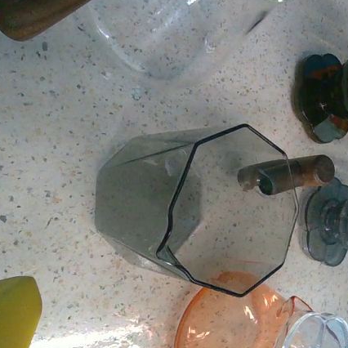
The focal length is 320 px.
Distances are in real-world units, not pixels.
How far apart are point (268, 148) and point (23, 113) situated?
14.2 cm

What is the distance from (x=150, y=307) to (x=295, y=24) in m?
0.304

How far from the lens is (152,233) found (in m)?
0.140

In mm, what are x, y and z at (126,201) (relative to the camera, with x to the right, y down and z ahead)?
(-25, 14, 168)

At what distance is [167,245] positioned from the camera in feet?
0.438

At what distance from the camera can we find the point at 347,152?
36.9 centimetres

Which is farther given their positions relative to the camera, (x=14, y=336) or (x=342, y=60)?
(x=342, y=60)

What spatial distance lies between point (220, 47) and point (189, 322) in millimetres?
226

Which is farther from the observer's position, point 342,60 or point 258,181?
point 342,60

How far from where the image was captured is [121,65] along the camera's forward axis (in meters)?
0.223

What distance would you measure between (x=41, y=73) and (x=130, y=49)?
0.064 m

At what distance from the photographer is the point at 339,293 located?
357 millimetres

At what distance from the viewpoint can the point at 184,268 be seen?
0.447 feet

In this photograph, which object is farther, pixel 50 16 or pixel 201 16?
pixel 201 16

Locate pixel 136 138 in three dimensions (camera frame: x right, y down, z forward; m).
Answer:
(-0.025, -0.024, 0.216)

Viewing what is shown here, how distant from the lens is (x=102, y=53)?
21.6 cm

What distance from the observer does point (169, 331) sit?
0.786 ft
